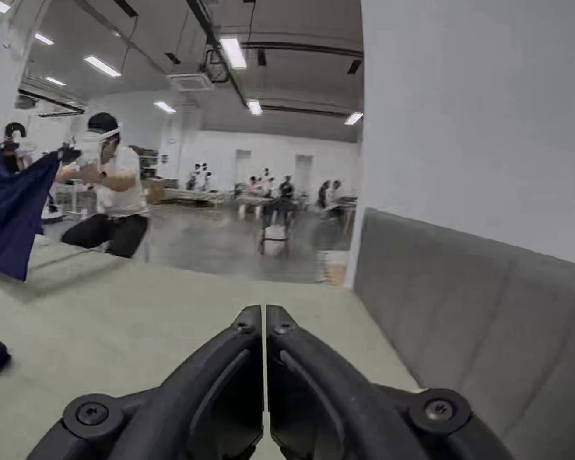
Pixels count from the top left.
Work out how far pixel (384, 32) is from the camera's viewpoint. Use m.
1.02

Where along the depth axis is pixel (266, 264), counting from the camera (m)?
3.01

Distance between pixel (416, 52) and pixel (265, 162) please
Use m.
7.18

Tell me the distance from the viewpoint to pixel (237, 191). Use m.
7.74

Tell me the distance from the camera to pixel (265, 162). Use m.
7.67

Give me the range from the camera to pixel (57, 275). Use m.
0.71

distance from camera to pixel (416, 52) (m)?
0.75

